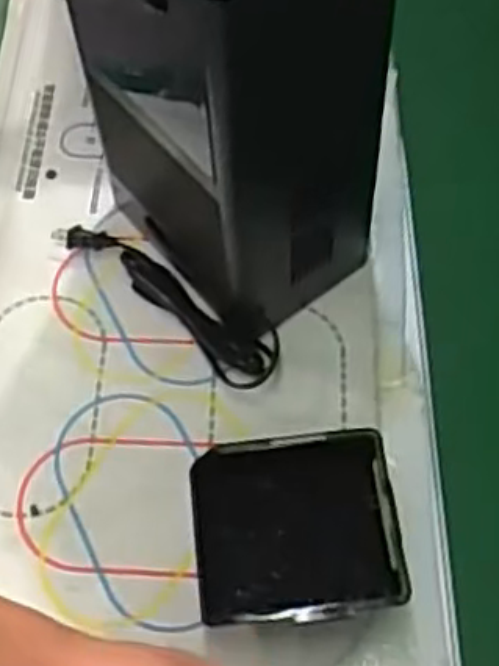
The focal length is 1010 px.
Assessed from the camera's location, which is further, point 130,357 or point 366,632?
point 130,357

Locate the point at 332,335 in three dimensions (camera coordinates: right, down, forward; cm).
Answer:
(6.5, 0.1, 80.5)

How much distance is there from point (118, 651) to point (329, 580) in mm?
201

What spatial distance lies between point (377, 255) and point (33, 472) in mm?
347

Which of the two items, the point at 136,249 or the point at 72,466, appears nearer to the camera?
the point at 72,466

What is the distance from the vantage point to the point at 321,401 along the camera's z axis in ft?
2.555

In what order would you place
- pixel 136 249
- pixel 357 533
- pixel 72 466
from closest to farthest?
pixel 357 533 → pixel 72 466 → pixel 136 249

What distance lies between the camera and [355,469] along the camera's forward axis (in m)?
0.693

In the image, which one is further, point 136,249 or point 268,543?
point 136,249

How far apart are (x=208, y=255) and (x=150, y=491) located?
0.186m

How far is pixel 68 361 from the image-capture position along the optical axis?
0.808 meters

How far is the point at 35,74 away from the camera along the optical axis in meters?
0.958

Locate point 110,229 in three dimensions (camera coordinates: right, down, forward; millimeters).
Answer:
(-121, -91, 867)

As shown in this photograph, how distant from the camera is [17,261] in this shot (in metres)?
0.855

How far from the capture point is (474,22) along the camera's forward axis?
1.780 metres

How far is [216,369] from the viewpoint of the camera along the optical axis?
0.785 metres

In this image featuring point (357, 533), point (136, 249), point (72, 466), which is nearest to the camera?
point (357, 533)

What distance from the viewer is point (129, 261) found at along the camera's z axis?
836mm

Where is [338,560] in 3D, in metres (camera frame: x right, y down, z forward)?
(0.058, 0.150, 0.677)

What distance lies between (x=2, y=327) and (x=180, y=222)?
186 mm

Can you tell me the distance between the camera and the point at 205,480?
70.8 cm

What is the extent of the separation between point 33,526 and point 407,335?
1.059 ft

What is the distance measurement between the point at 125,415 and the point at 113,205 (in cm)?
20.7
